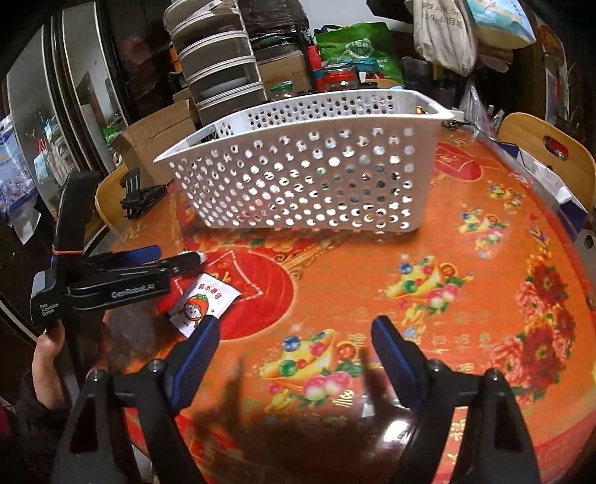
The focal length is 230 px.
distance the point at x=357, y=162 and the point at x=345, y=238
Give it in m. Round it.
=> around 0.09 meters
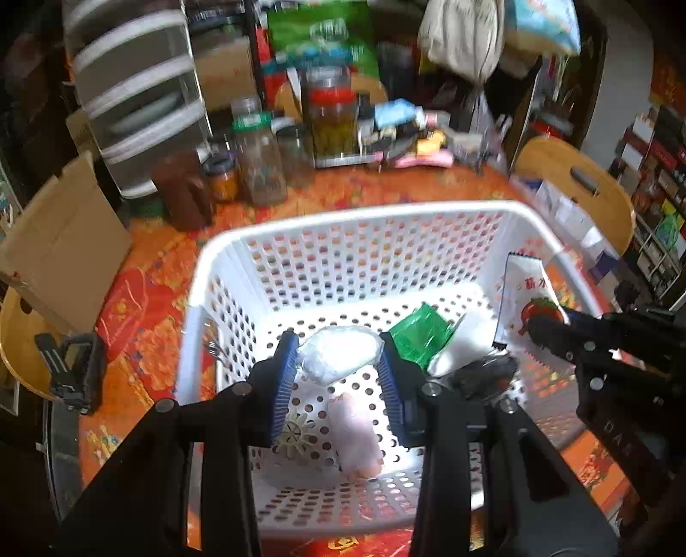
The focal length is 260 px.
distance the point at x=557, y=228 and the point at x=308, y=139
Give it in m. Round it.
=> around 0.50 meters
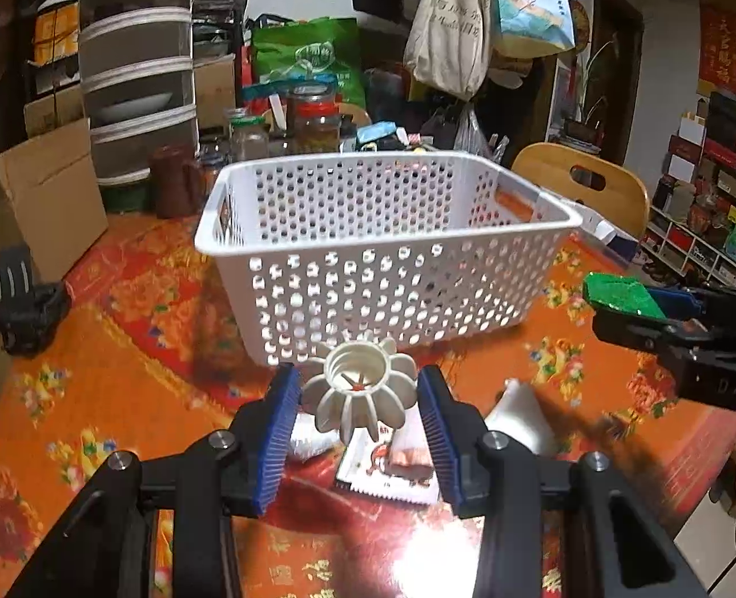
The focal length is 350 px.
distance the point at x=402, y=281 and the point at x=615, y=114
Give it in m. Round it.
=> around 3.38 meters
